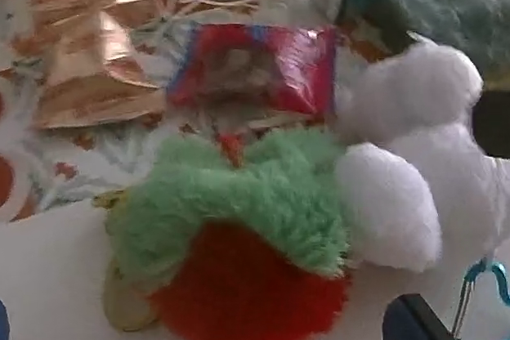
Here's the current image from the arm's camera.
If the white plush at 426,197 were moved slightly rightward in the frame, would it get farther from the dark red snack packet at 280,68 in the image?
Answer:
Yes.
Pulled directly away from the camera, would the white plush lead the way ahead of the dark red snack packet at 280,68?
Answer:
No.
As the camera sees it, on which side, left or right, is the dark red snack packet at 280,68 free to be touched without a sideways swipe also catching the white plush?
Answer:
Left.
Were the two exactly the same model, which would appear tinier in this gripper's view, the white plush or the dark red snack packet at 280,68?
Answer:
The dark red snack packet.
